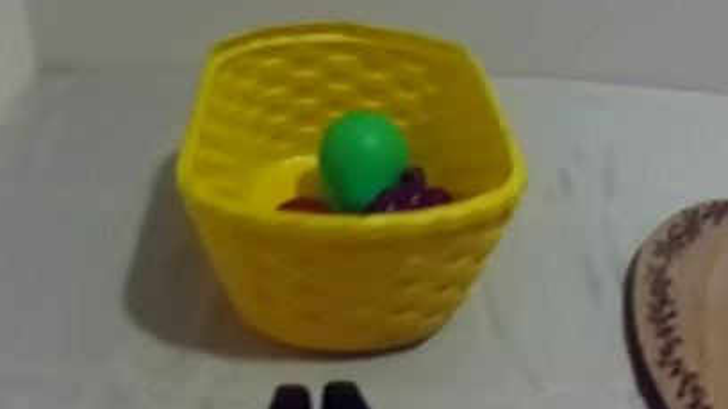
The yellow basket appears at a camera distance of 34.1 cm.
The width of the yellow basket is 17.3 cm.
